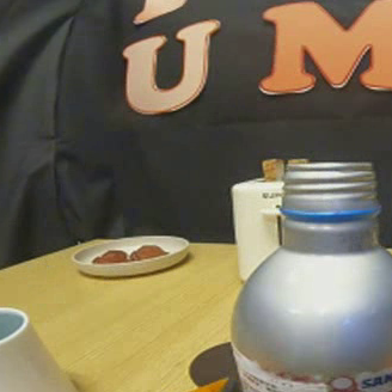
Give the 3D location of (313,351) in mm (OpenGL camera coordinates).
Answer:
(33, -52, -102)

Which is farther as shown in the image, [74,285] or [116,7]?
[116,7]

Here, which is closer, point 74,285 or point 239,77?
point 74,285

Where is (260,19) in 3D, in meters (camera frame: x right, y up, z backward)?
(0.118, 0.494, -0.860)

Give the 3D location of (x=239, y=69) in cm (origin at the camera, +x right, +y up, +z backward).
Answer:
(8.4, 34.8, -90.1)

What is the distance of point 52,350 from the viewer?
0.350 metres

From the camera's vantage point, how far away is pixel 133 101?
42.31 inches

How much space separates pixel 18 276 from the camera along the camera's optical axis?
2.285 feet

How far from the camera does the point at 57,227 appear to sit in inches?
41.00

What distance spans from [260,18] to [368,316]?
0.933 m

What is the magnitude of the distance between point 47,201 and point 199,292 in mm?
697

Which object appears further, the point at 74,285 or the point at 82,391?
the point at 74,285

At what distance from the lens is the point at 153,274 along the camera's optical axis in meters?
0.597

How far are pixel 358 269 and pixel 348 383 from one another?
4.2cm

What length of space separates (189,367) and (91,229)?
80.4 cm

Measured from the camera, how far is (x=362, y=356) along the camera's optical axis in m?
0.098

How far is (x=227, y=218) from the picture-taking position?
0.959 m

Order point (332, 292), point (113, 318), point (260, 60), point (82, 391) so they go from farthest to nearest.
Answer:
point (260, 60) > point (113, 318) > point (82, 391) > point (332, 292)

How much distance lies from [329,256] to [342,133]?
0.750m

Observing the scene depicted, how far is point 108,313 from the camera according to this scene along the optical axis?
0.451 meters

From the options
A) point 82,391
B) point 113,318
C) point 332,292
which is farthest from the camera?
point 113,318

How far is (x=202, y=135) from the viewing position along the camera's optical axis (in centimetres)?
96.9

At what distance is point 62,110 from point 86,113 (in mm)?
85
